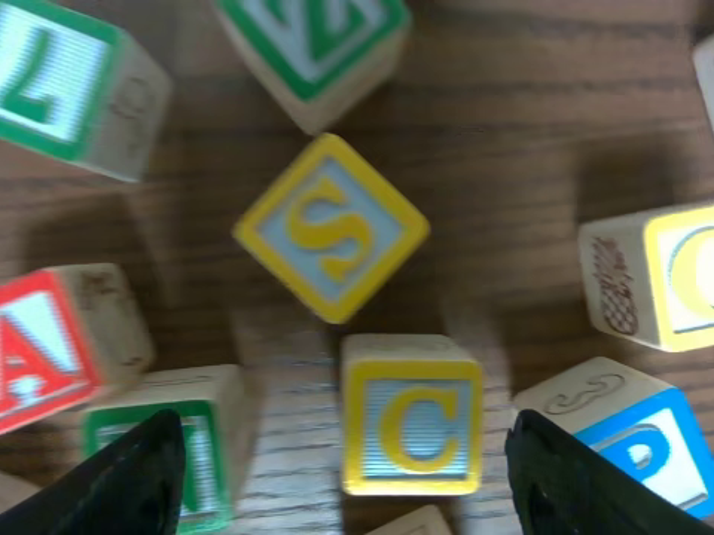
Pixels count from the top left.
Input: Camera-wise, the spot at pixel (412,421) or the spot at pixel (17,266), which is closer?
Output: spot at pixel (412,421)
Input: Camera-wise, the spot at pixel (79,143) or the spot at pixel (574,294), which is closer?
Output: spot at pixel (79,143)
Input: distance from camera to the spot at pixel (616,211), in inches? A rough figure will do.
Output: 5
Input: How far is the spot at pixel (259,333) from me, looking through this camera, in inches? A rough figure will do.
Output: 5
